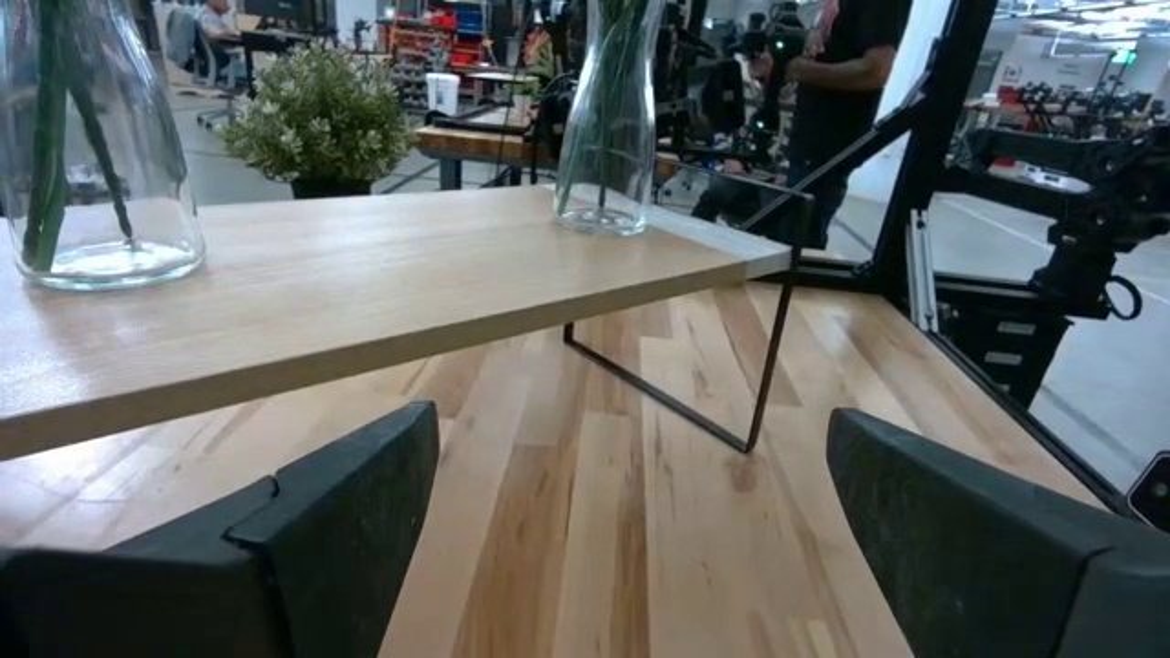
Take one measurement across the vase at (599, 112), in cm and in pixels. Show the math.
Actual size ≈ 4.8 cm
Opposite edges: (570, 109), (654, 120)
Apparent size = √((654 − 570)² + (120 − 109)²) = 85 px
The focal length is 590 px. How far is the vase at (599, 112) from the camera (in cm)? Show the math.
Distance = focal length × actual size ÷ apparent size = 590 × 4.8 ÷ 85 = 33.3 cm
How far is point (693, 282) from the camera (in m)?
0.300
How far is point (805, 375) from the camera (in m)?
0.531
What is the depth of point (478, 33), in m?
4.801
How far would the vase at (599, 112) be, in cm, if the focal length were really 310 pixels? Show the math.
Distance = focal length × actual size ÷ apparent size = 310 × 4.8 ÷ 85 = 17.5 cm
